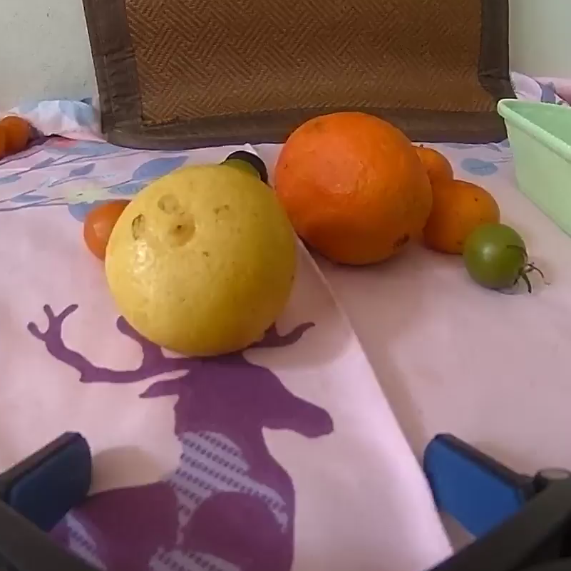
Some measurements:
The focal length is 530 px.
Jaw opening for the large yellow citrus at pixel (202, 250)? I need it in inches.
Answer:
approximately 2.4 inches
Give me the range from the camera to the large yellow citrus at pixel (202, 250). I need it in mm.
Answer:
approximately 153 millimetres
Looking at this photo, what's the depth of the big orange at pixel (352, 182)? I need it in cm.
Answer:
approximately 19.9 centimetres
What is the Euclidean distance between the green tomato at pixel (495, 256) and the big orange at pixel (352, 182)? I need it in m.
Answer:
approximately 0.068 metres
